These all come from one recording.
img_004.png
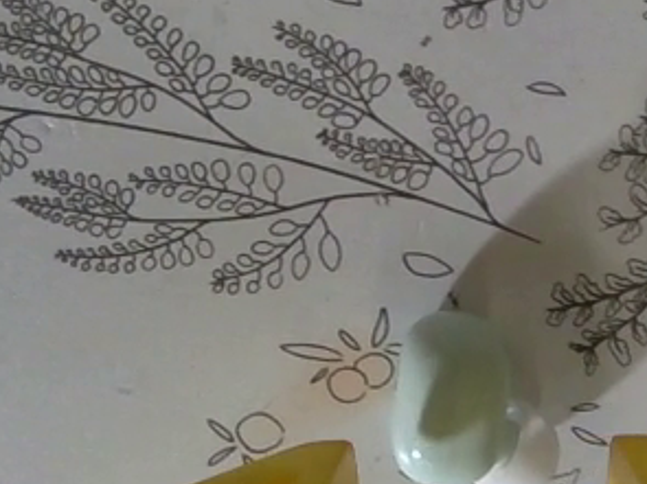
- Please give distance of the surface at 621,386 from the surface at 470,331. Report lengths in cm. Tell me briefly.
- About 2.5 cm apart.
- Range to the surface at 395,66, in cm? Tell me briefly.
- Estimated at 10.5 cm.
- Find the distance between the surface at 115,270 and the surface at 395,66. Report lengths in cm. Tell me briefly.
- Straight line: 4.2 cm.
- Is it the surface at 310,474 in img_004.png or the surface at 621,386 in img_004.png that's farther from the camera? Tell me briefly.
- The surface at 621,386 in img_004.png is further away.
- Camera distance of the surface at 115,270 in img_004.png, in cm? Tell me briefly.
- It's about 11.1 cm away.
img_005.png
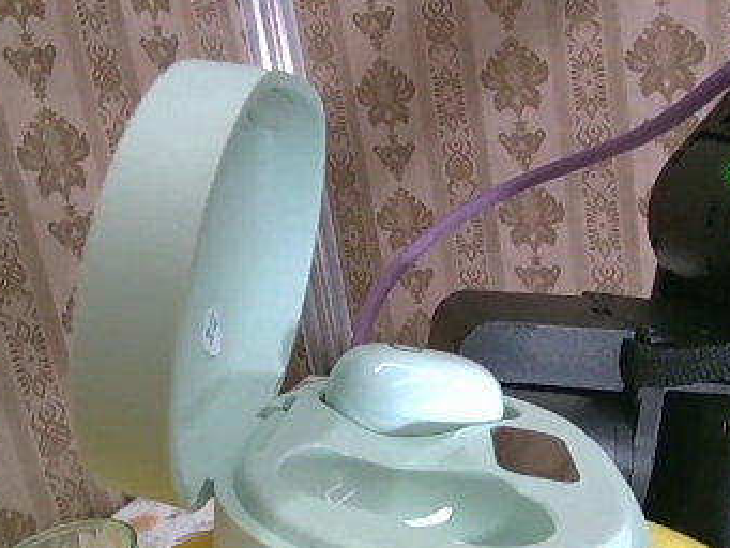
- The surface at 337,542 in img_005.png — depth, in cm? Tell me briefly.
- Estimated at 6.1 cm.
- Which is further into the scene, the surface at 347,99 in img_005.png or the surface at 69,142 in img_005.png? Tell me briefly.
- The surface at 347,99 in img_005.png, I'd say.
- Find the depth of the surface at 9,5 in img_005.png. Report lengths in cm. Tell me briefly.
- 65.1 cm.
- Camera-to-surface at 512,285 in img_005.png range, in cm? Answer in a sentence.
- The camera is 84.6 cm from the surface at 512,285 in img_005.png.
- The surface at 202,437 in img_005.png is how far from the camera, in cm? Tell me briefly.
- 7.9 cm.
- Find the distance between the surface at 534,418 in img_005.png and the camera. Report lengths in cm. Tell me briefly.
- Somewhere near 9.0 cm.
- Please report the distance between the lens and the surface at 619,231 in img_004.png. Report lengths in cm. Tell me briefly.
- Approximately 11.0 cm.
